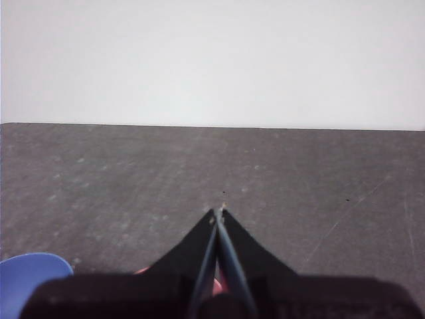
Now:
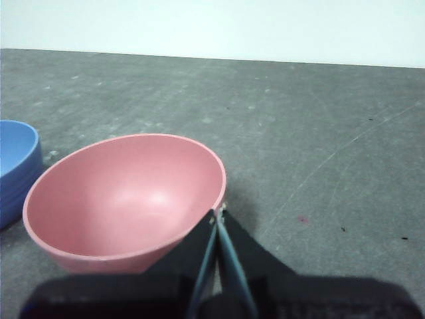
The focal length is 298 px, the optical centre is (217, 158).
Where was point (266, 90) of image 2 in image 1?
[256, 167]
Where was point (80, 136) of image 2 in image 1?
[96, 238]
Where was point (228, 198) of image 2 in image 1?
hidden
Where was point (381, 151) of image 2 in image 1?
[357, 239]
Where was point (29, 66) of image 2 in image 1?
[35, 147]
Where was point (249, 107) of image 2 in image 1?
[242, 190]
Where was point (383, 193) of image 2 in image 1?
hidden
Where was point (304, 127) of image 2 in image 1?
[291, 213]
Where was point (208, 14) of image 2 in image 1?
[198, 90]
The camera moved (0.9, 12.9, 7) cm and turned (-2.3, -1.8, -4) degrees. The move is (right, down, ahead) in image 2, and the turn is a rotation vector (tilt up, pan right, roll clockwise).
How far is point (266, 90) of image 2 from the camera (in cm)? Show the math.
Same point in image 1: (256, 167)
Lens distortion: small
With the camera's turn undone = (256, 167) rotated by (2.3, 1.8, 4) degrees = (265, 158)
Shift in y = 158 - 90 = 68 px
Pixels from centre = 158 - 158 = 0 px
Depth = (focal length * move down - pixels from centre * move ahead) / shift = (298 * 12.9 - 0 * 7) / 68 = (3844.2 - 0) / 68 = 3844.2 / 68 = 56.5 cm
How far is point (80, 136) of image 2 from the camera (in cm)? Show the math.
Same point in image 1: (96, 238)
Lens distortion: small
With the camera's turn undone = (96, 238) rotated by (2.3, 1.8, 4) degrees = (103, 216)
Shift in y = 216 - 136 = 80 px
Pixels from centre = 216 - 158 = 58 px
Depth = (focal length * move down - pixels from centre * move ahead) / shift = (298 * 12.9 - 58 * 7) / 80 = (3844.2 - 406) / 80 = 3438.2 / 80 = 43.0 cm
